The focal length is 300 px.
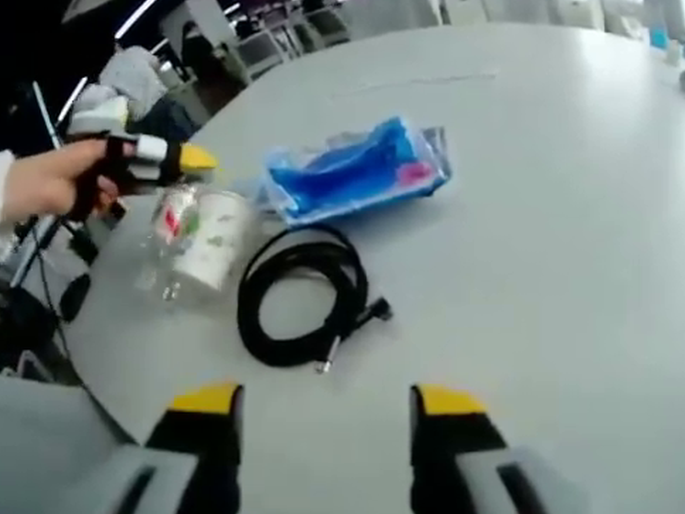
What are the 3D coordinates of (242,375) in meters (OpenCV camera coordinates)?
(-0.071, 0.086, 0.193)

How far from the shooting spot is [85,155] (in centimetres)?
19.6

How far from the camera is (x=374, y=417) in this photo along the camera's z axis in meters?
0.15

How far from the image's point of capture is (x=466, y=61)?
1.417ft

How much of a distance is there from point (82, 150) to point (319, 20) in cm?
270.3

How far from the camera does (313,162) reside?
0.32m

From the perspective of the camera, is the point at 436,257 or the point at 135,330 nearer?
the point at 436,257

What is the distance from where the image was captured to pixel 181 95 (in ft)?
10.62

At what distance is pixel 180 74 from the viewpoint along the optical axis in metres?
3.91

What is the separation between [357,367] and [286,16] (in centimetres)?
371.4

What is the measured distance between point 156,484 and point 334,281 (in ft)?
0.56

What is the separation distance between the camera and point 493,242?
0.634ft

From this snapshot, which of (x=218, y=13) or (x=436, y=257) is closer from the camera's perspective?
(x=436, y=257)

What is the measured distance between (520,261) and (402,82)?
0.39m

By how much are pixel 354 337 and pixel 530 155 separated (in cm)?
23.5

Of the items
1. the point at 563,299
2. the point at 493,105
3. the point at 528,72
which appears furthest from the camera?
the point at 528,72

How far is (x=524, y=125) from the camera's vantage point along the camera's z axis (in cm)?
26.3

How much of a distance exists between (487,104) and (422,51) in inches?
13.80

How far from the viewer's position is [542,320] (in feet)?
0.48

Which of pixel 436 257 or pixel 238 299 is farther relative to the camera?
pixel 238 299

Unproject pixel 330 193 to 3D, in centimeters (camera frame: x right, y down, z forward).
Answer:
(-0.9, -5.2, 23.8)

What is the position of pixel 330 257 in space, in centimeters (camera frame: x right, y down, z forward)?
(-0.9, 0.0, 22.5)

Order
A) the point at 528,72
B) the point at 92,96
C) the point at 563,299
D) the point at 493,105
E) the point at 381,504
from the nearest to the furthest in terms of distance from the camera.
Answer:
the point at 381,504
the point at 563,299
the point at 92,96
the point at 493,105
the point at 528,72
